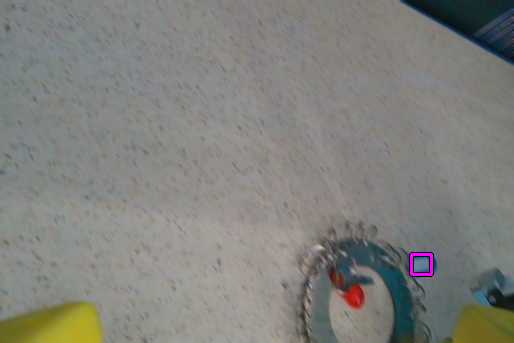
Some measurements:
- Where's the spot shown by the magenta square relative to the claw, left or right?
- right
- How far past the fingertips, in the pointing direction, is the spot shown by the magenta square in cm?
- 25.7cm
